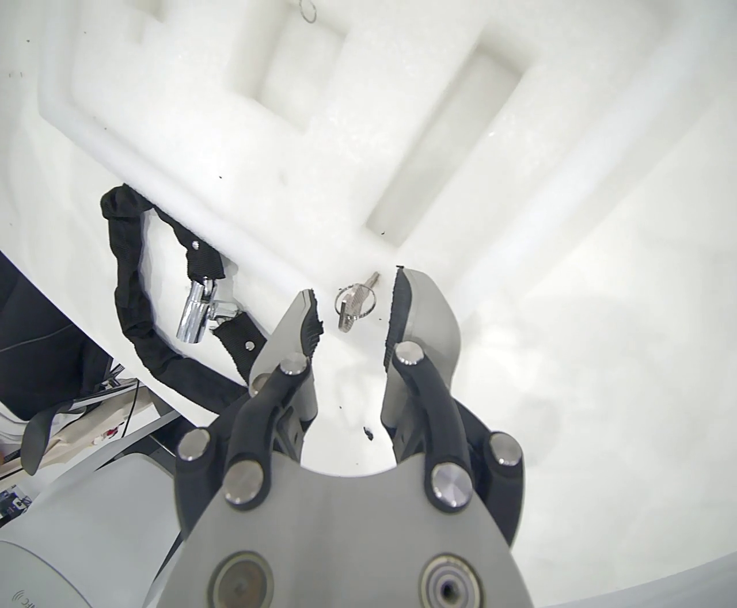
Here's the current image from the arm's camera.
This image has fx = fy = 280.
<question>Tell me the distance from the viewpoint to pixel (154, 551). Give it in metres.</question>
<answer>That's 0.343 metres.</answer>
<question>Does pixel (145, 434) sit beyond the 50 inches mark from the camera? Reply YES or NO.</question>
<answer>NO</answer>
